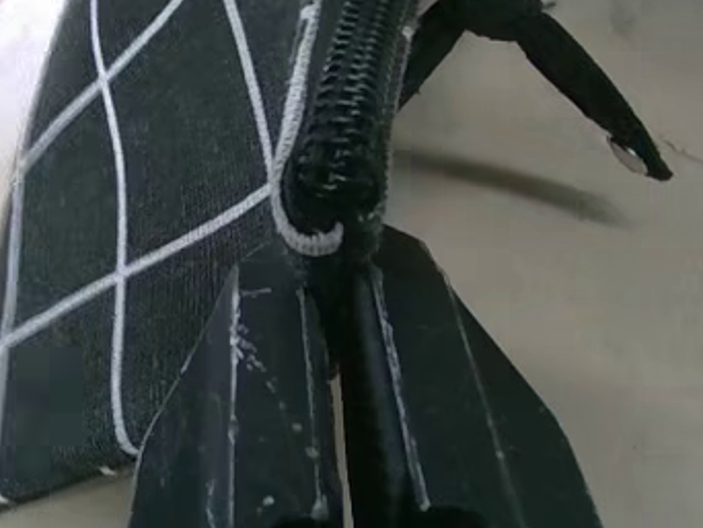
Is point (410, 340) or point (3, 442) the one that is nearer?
point (410, 340)

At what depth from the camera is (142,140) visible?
13.7 cm

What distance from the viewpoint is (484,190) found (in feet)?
0.48

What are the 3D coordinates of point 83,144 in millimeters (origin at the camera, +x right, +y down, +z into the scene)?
(-54, -24, 157)

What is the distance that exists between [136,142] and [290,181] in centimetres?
7.1

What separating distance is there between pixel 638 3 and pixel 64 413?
5.23 inches

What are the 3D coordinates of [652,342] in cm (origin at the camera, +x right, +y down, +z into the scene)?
(4.3, 1.1, 12.4)

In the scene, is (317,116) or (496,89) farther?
(496,89)

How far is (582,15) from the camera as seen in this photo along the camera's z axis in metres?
0.17

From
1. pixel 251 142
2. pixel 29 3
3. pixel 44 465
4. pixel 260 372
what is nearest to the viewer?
pixel 260 372

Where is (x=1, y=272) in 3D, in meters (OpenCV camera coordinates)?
(-0.075, 0.002, 0.167)

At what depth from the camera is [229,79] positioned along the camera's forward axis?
0.385 feet

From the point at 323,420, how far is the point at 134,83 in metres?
0.10

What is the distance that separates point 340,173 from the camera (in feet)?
0.24

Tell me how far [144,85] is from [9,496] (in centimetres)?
7.5

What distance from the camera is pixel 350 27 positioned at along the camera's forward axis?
82mm

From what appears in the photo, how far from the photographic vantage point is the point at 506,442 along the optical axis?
0.215 feet

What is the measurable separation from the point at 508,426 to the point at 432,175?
0.09m

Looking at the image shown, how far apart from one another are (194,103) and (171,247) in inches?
0.92

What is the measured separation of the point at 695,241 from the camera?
5.18 inches

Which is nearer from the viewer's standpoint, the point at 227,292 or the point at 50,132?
the point at 227,292

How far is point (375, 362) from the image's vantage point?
0.229 feet

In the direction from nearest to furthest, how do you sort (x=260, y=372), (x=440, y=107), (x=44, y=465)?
(x=260, y=372) < (x=44, y=465) < (x=440, y=107)
